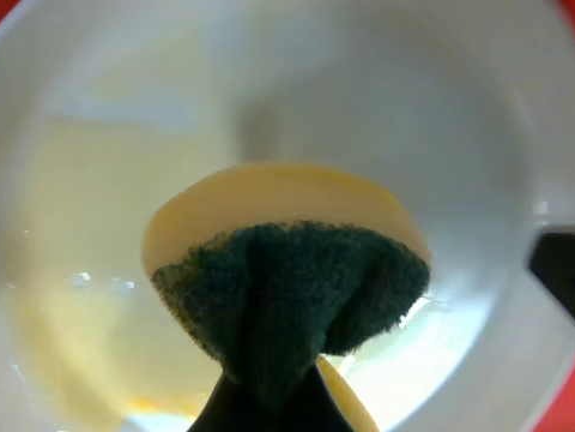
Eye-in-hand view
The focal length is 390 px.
Prompt: Has the spot at pixel column 31, row 267 got more than 24 cm of space between it and the camera?
Response: no

Prompt: From the camera's point of view, is the spot at pixel column 50, row 34 or the spot at pixel column 430, row 141 farther away?
Response: the spot at pixel column 430, row 141

Prompt: Is the spot at pixel column 42, row 312 in excess of 30 cm from the lens?
Response: no

Prompt: Depth estimate for the spot at pixel column 199, row 66, please. (in centimetres) No need to be exact.
Response: around 10 cm

Prompt: Report the point-to-point distance between the spot at pixel column 50, row 34 and the spot at pixel column 65, row 403. (in centimetres) No need to be exact.
Response: around 10 cm

Prompt: Camera-to-spot at pixel column 97, row 271 range in centimetres? No need to be exact.
Response: around 11 cm

